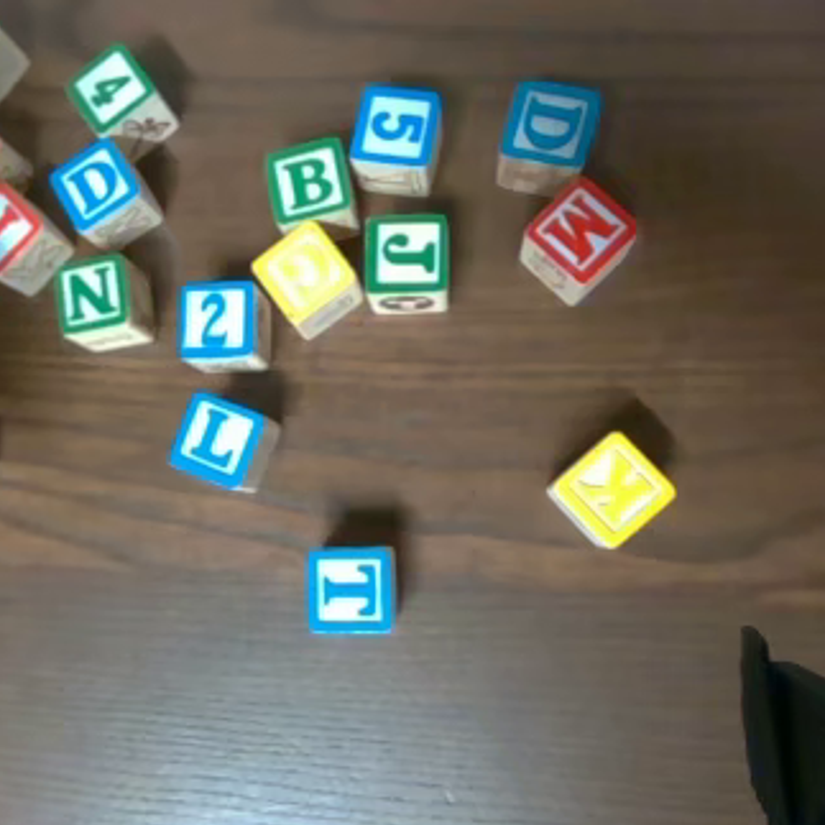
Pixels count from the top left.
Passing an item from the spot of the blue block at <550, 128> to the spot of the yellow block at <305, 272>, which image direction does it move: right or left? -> Left
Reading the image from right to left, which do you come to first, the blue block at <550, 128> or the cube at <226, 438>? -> The blue block
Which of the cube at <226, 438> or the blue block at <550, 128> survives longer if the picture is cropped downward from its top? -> The cube
